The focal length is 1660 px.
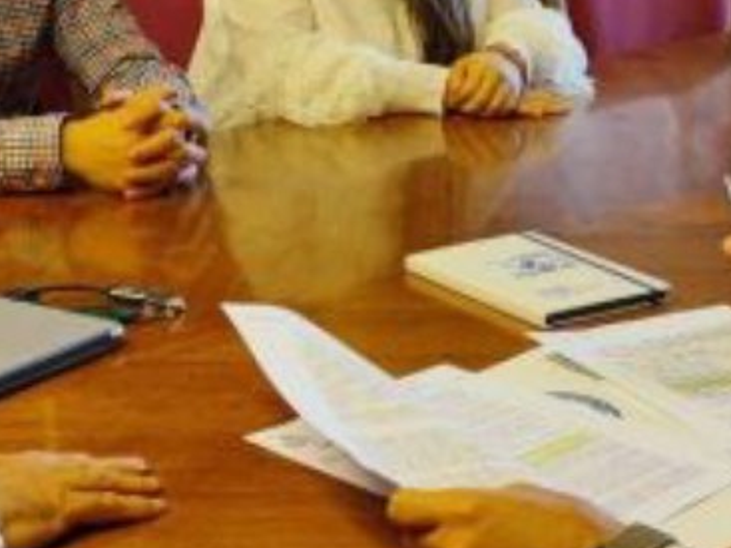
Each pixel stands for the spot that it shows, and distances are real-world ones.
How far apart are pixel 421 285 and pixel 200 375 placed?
285 mm

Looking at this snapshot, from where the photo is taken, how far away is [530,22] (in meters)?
2.48

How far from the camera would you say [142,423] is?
1.28 metres

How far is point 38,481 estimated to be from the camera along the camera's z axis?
1120 millimetres

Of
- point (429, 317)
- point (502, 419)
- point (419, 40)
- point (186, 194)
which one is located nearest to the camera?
point (502, 419)

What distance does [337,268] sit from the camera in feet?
5.39

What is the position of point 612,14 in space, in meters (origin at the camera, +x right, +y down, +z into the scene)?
(0.45, -0.47, 3.00)

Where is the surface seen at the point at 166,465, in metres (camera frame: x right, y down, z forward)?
(-0.14, 0.14, 1.21)

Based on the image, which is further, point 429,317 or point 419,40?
point 419,40

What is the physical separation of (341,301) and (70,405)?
319 millimetres

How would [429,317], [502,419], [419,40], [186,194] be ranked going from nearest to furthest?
[502,419] < [429,317] < [186,194] < [419,40]

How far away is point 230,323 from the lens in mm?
1487

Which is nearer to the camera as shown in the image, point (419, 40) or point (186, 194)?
point (186, 194)

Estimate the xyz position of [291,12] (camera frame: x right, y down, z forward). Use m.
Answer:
(-0.11, -0.41, 2.59)

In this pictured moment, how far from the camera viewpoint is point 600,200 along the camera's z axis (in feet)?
6.14

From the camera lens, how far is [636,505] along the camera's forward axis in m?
1.11

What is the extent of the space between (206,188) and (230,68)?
0.73 m

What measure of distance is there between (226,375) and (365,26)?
1.44 meters

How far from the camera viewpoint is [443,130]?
2.20 metres

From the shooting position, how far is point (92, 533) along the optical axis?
1.12 meters

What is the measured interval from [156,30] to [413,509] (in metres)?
1.84

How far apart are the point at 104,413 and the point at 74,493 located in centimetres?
18

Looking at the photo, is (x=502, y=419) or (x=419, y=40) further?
(x=419, y=40)
